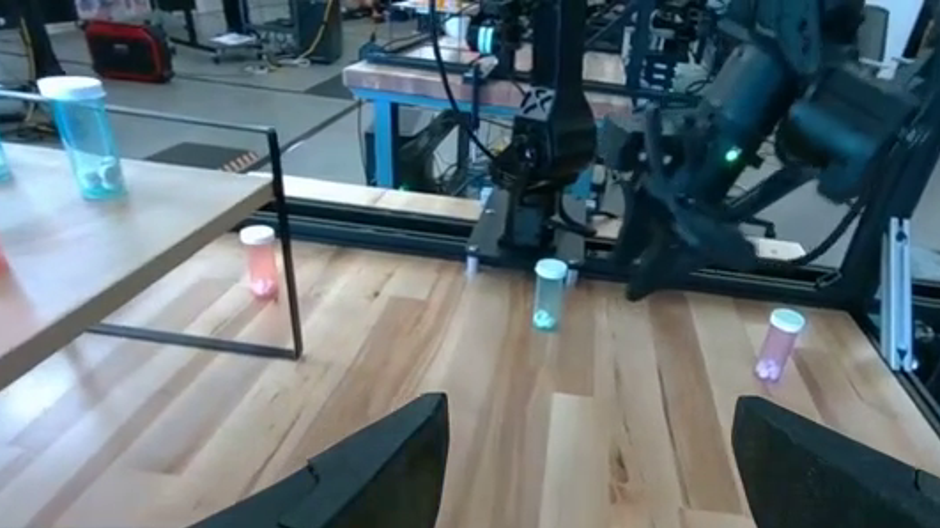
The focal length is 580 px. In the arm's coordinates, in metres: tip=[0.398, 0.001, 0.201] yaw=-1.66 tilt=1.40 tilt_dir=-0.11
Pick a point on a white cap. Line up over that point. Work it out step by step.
White cap: at (61, 87)
Going straight down, the gripper lands: below the image
Gap right in the image ≈ -0.272 m
Gap up in the image ≈ 0.236 m
Image right, in the arm's axes = (cos(yaw), sin(yaw)) = (cos(-1.66), sin(-1.66)) = (-0.089, -0.996)
Image up, in the arm's axes = (-sin(yaw), cos(yaw)) = (0.996, -0.089)
Move = gap right · image right + gap up · image up = -0.272 · (-0.089, -0.996) + 0.236 · (0.996, -0.089) = (0.259, 0.250) m
Target = tip + move = (0.398, 0.001) + (0.259, 0.250) = (0.657, 0.251) m
Length of the move = √(0.259² + 0.250²) = 0.360 m
Lined up to begin with (within 0.02 m)? 0.360 ≥ 0.02, so no
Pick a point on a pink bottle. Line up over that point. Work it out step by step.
Pink bottle: at (788, 321)
Going straight down, the gripper lands: below the image
Gap right in the image ≈ 0.201 m
Gap up in the image ≈ 0.329 m
Image right, in the arm's axes = (cos(yaw), sin(yaw)) = (cos(-1.66), sin(-1.66)) = (-0.089, -0.996)
Image up, in the arm's axes = (-sin(yaw), cos(yaw)) = (0.996, -0.089)
Move = gap right · image right + gap up · image up = 0.201 · (-0.089, -0.996) + 0.329 · (0.996, -0.089) = (0.310, -0.229) m
Target = tip + move = (0.398, 0.001) + (0.310, -0.229) = (0.708, -0.228) m
Length of the move = √(0.310² + (-0.229)²) = 0.385 m
Lined up to begin with (within 0.02 m)? 0.385 ≥ 0.02, so no
